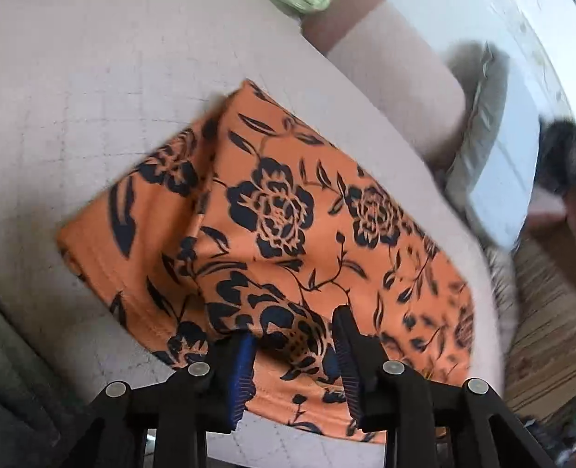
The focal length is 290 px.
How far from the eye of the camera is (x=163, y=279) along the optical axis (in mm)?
180

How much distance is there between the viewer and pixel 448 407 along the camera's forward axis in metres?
0.06

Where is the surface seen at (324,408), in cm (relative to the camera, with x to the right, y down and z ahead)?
(3.1, 14.8, 20.9)

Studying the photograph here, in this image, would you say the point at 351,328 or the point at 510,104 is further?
the point at 510,104

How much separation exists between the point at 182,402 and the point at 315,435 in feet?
0.76

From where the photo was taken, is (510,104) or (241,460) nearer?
(241,460)

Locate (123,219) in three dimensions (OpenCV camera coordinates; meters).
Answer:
(-0.114, -0.010, 0.176)

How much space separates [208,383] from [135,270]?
0.412ft

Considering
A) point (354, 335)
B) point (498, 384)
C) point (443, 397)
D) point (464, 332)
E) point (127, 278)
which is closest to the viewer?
point (443, 397)

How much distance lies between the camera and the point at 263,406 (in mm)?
194

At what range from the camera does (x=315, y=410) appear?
209mm

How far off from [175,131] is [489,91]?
2.802ft

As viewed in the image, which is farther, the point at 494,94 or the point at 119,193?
the point at 494,94

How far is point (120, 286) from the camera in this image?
0.16 meters

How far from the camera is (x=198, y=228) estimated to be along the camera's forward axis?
17.5 cm

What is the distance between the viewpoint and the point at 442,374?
1.056ft

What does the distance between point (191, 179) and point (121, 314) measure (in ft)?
0.40

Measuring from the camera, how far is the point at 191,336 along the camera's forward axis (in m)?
0.18

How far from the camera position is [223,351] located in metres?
0.09

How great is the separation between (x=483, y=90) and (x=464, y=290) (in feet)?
2.11

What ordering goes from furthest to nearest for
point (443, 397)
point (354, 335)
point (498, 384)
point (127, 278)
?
1. point (498, 384)
2. point (127, 278)
3. point (354, 335)
4. point (443, 397)

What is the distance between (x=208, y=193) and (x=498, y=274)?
93.0cm

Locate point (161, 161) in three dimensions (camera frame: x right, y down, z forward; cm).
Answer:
(-10.4, -5.9, 21.4)
